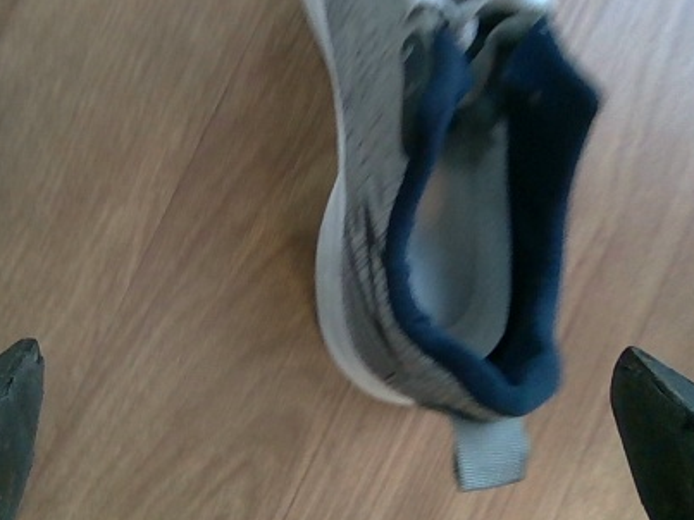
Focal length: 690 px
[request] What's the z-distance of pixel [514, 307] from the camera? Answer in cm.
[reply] 22.3 cm, roughly.
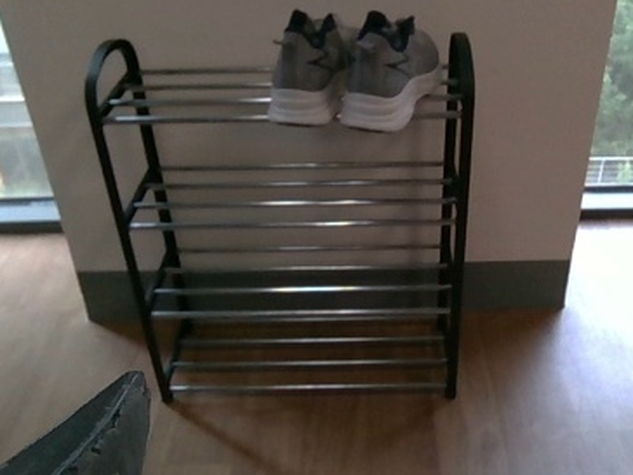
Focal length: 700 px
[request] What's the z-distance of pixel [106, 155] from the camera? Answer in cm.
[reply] 92.2 cm, roughly.
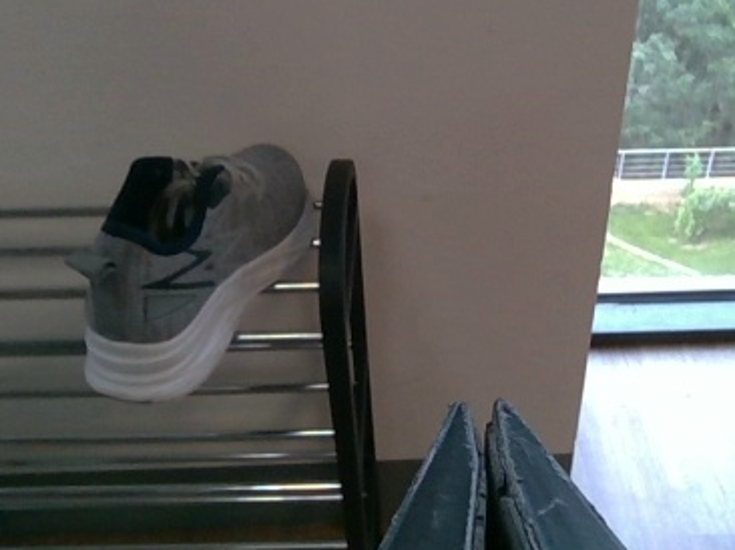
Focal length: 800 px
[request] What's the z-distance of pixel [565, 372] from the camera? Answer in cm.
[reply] 79.9 cm, roughly.
